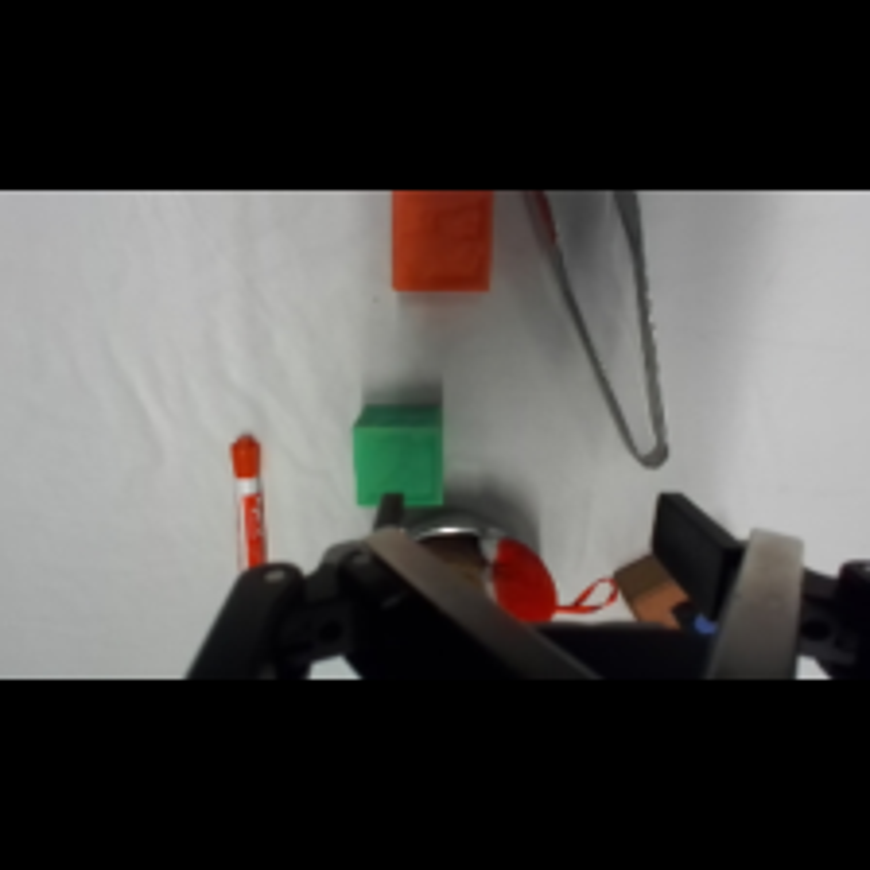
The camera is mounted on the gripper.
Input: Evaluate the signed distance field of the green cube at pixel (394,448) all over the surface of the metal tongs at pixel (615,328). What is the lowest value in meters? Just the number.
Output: 0.106
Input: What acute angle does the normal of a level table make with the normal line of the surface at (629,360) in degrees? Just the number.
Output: 0
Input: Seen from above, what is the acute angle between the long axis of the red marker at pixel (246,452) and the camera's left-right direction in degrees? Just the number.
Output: 89
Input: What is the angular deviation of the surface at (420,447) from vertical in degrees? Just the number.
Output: 89
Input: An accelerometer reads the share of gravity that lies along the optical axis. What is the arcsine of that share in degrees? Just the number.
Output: 74
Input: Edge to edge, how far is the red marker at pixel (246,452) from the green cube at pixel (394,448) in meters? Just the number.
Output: 0.082
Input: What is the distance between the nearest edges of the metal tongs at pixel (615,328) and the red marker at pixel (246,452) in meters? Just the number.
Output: 0.237
